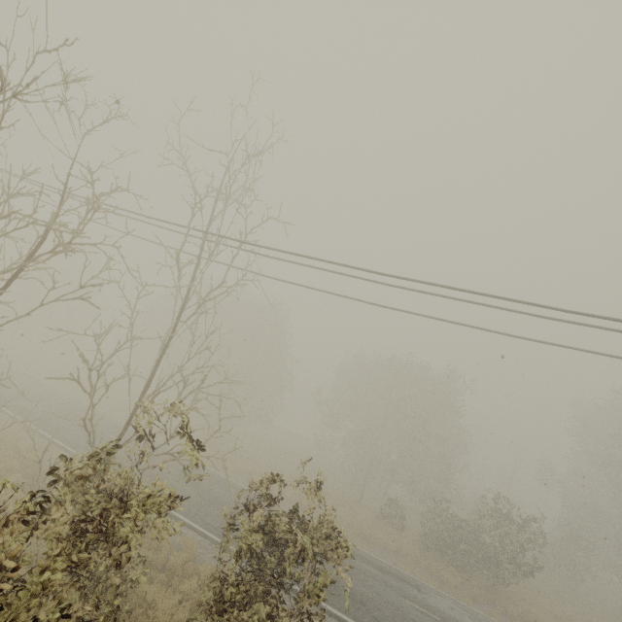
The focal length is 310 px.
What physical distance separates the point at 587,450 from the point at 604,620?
13510 millimetres

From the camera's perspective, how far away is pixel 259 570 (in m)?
6.68

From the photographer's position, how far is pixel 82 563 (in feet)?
13.9

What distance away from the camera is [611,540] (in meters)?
26.0

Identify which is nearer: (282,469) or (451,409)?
(282,469)

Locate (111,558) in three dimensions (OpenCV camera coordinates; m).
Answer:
(-2.83, 3.51, 4.41)

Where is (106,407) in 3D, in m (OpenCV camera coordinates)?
(-17.65, 8.34, 26.83)

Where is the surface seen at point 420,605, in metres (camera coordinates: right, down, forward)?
(4.99, 13.45, 14.18)

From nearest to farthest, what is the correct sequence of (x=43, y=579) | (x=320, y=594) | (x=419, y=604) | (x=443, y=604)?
1. (x=43, y=579)
2. (x=320, y=594)
3. (x=419, y=604)
4. (x=443, y=604)

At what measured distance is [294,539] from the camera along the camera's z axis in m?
6.93

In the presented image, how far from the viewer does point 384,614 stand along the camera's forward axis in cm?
1252

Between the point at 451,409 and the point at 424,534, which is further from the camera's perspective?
the point at 451,409

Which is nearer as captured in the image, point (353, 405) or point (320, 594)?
point (320, 594)

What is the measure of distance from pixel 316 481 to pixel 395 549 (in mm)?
18422

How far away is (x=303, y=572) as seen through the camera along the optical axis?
22.0 ft

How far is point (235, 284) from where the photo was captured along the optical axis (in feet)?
34.9

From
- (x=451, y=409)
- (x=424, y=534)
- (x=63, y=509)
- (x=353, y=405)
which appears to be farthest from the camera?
(x=353, y=405)

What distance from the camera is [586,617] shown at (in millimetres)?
21234

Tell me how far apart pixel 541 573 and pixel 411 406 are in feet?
57.1
